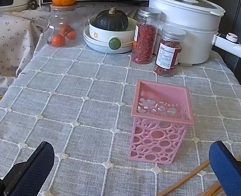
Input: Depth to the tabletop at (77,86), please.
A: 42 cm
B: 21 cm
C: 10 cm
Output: A: 42 cm
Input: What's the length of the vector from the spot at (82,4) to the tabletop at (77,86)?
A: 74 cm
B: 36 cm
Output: B: 36 cm
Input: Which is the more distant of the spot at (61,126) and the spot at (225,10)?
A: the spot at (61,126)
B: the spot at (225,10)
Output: B: the spot at (225,10)
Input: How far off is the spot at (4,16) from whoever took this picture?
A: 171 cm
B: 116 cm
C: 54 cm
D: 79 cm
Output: C: 54 cm
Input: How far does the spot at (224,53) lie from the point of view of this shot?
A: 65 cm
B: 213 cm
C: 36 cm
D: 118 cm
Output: A: 65 cm
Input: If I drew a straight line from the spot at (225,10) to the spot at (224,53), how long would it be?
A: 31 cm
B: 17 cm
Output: B: 17 cm
